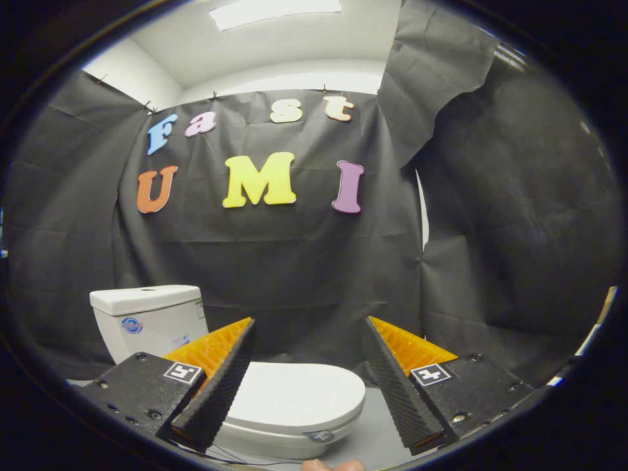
Q: Work out how far the closed lid at (x=296, y=395) is from the camera's viewpoint. A rough figure will do.
A: 38 centimetres
Q: Range to the spot at (x=146, y=273)? A rough figure will do.
A: 96 centimetres
Q: Camera-to-spot at (x=298, y=83) range? A rough figure will do.
A: 117 centimetres
Q: I need to know: is the spot at (x=300, y=305) over 45 centimetres from the camera?
A: yes
Q: How far away from the viewer does the spot at (x=181, y=177) sit? A rough figure will do.
A: 106 centimetres
Q: How far is the spot at (x=283, y=227) from where the picture was taken? A rough figure will do.
A: 107 centimetres
Q: How far is the spot at (x=223, y=140) from me, looking through this camera? A rough figure will do.
A: 109 centimetres
Q: what is distance of the spot at (x=277, y=316) to the camera
A rough figure will do.
A: 104 centimetres
